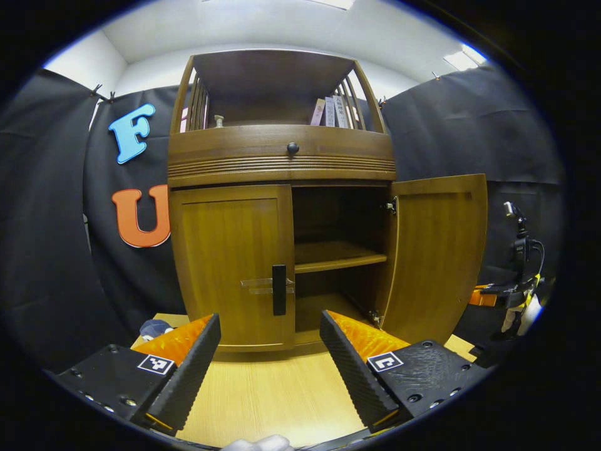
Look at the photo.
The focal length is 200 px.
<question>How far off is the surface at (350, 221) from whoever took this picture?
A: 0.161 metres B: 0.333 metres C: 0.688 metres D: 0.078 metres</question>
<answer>C</answer>
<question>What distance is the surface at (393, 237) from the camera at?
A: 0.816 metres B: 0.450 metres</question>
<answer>B</answer>
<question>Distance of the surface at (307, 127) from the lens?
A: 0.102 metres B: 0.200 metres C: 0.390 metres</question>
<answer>C</answer>
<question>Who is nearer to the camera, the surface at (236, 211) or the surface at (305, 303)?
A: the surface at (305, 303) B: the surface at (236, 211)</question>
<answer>B</answer>
